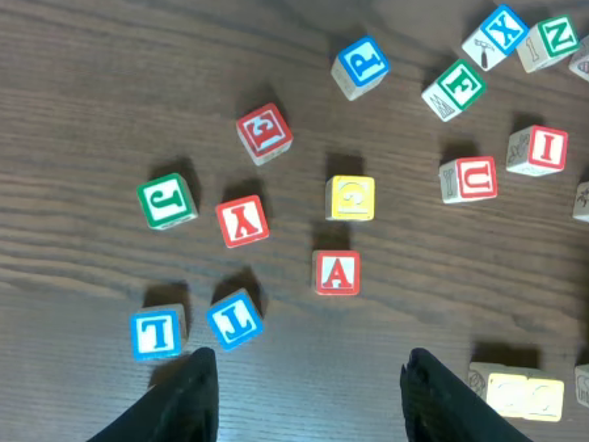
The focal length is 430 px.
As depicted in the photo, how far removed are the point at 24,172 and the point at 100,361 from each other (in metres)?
0.15

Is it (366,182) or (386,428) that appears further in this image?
(386,428)

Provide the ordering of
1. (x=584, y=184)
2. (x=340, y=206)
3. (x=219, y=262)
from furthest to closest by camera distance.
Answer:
(x=584, y=184), (x=219, y=262), (x=340, y=206)

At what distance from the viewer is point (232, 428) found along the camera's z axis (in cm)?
31.4

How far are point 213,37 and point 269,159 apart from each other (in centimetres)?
10.5

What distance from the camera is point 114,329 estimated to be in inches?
12.21

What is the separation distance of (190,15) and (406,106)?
0.594 ft

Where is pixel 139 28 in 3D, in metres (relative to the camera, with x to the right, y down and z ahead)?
(-0.116, -0.145, 0.323)

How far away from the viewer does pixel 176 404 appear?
7.1 cm

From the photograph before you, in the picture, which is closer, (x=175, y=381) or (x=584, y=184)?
(x=175, y=381)

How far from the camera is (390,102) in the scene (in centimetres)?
33.7

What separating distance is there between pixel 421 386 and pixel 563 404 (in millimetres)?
347

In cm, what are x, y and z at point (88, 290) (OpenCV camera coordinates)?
(-14.8, 5.0, 31.0)

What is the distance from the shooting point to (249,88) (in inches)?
12.91

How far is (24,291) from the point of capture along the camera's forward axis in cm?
30.6

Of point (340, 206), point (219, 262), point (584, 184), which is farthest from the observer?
point (584, 184)

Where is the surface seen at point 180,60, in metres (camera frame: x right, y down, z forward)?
(-0.086, -0.121, 0.324)

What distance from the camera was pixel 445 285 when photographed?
334 mm

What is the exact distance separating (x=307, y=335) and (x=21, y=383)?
0.20 meters

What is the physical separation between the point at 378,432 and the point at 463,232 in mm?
169

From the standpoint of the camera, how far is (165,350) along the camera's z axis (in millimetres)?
283

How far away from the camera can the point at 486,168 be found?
1.014 feet
